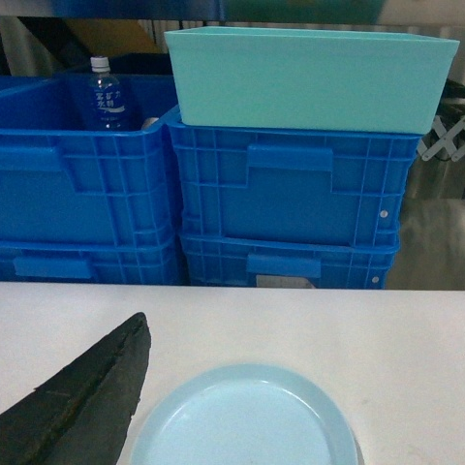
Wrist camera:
Measured at the fingertips, my distance to the turquoise box is 38.8cm.
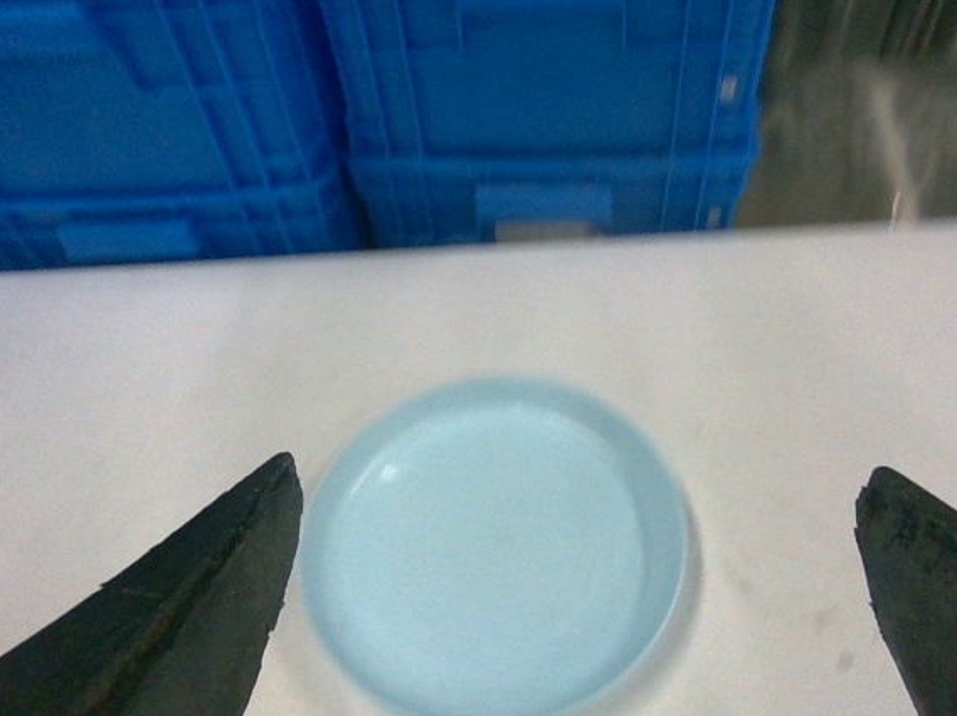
Measured at the fingertips, my distance to the blue tray @ x=498, y=540 is 25.3cm.
